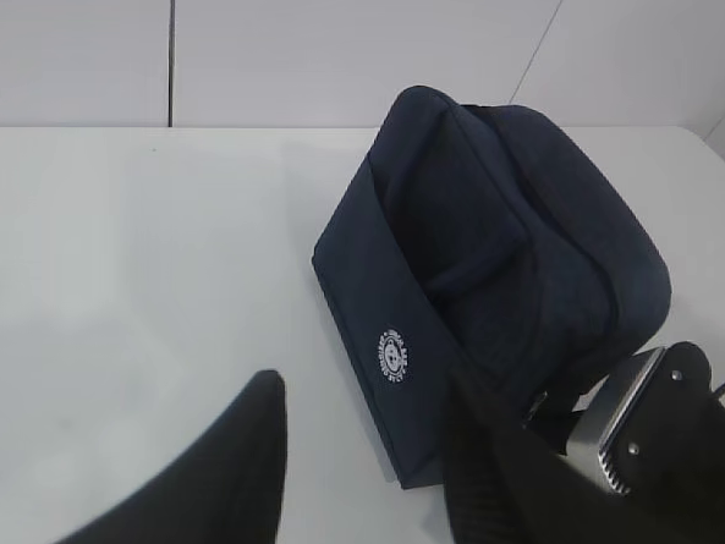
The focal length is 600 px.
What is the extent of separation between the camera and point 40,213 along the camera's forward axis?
1.552 feet

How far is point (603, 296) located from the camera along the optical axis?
31.6 centimetres

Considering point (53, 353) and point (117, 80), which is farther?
point (117, 80)

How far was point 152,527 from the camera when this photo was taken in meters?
0.069

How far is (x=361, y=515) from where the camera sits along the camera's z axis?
38.7cm

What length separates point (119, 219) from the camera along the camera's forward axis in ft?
1.606

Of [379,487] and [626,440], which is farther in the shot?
[379,487]

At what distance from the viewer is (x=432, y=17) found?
58.3 cm

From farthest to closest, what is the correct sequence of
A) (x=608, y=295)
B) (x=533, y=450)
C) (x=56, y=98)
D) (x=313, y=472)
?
(x=56, y=98) > (x=313, y=472) > (x=608, y=295) > (x=533, y=450)

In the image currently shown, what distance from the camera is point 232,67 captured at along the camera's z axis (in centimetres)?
55.2

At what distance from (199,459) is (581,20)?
0.687 meters

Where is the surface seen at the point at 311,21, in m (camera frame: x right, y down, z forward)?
(-0.047, -0.228, 0.542)

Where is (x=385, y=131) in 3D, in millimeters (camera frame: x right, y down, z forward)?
(17, -101, 429)

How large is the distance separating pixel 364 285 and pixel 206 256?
0.481ft

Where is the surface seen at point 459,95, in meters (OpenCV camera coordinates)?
(0.109, -0.199, 0.677)

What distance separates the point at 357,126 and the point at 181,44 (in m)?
0.211

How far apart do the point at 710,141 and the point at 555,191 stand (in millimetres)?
703

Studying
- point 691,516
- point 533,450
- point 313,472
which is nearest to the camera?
point 533,450

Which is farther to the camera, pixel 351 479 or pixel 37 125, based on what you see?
pixel 37 125

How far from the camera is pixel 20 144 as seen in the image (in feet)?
1.685

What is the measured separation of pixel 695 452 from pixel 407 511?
0.192 m

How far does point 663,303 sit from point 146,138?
1.488 feet

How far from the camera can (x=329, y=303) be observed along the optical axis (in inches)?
19.04
